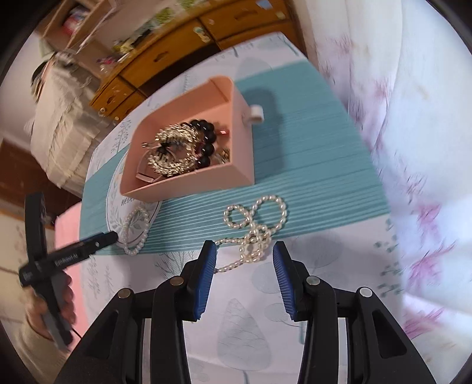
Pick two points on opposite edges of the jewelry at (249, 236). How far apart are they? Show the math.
Physical size ≈ 5.6 cm
Endpoints: (240, 205), (256, 261)
Size in the image = √((256 - 240)² + (261 - 205)²) = 58 px
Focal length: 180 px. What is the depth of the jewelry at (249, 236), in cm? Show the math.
Depth = focal length · physical size / size in the image = 180 · 5.6 / 58 = 17.4 cm
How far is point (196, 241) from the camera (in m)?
0.191
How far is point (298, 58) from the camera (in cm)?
20.4
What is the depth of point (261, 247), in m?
0.159
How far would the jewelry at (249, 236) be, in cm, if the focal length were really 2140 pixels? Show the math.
Depth = focal length · physical size / size in the image = 2140 · 5.6 / 58 = 206.6 cm
